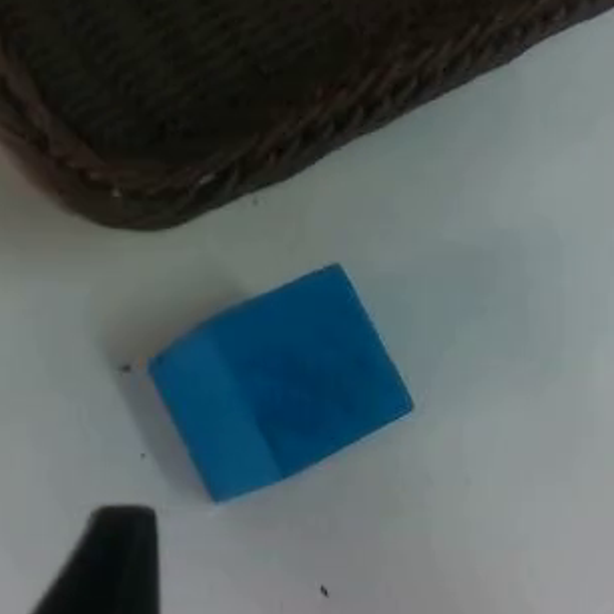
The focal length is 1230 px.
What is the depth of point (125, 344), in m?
0.379
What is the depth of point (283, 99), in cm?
39.0
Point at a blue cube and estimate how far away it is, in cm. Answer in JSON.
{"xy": [281, 382], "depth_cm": 33.7}
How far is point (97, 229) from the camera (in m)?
0.389
